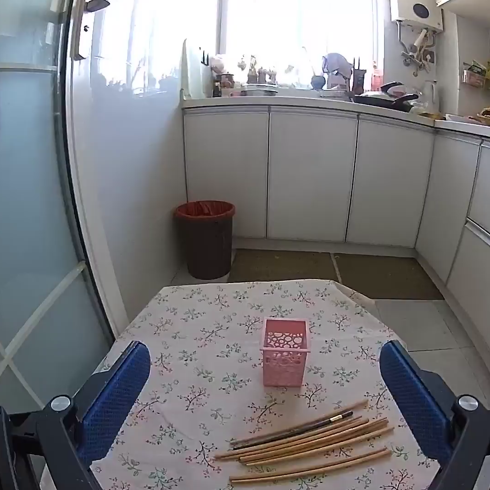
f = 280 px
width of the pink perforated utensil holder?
7.2 cm.

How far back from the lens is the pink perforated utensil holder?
47.8 cm.

